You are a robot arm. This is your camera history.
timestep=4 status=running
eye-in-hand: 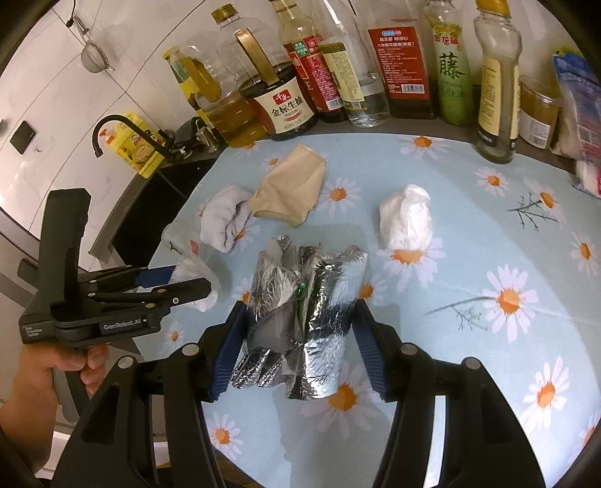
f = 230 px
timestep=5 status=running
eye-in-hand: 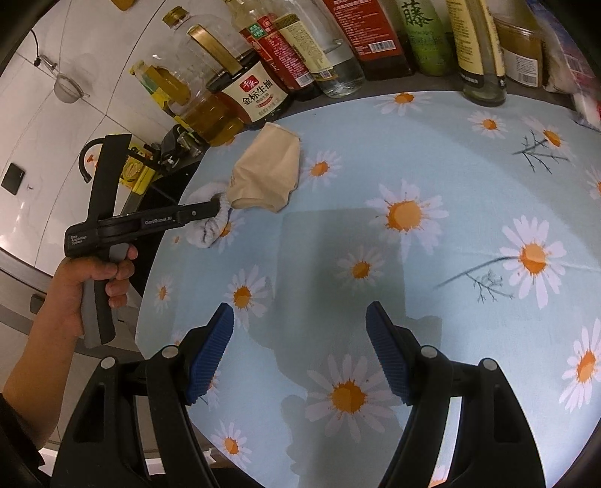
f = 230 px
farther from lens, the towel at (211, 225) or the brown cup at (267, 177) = the towel
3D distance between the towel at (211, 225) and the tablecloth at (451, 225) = 238 mm
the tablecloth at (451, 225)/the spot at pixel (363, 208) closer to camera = the tablecloth at (451, 225)
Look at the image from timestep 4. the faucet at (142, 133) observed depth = 523 mm
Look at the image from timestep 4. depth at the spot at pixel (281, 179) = 225 mm
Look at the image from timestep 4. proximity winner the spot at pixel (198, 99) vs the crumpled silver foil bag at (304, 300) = the crumpled silver foil bag at (304, 300)
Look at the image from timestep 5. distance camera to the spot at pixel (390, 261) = 151 mm
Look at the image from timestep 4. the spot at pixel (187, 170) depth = 567 mm
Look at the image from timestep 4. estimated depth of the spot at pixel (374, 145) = 267 mm
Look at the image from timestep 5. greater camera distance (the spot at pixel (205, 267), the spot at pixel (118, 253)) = the spot at pixel (205, 267)
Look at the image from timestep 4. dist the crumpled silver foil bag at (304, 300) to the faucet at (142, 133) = 749 mm
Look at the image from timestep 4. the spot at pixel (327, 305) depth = 90 mm
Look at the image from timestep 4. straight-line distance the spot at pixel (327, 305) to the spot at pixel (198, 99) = 439 mm
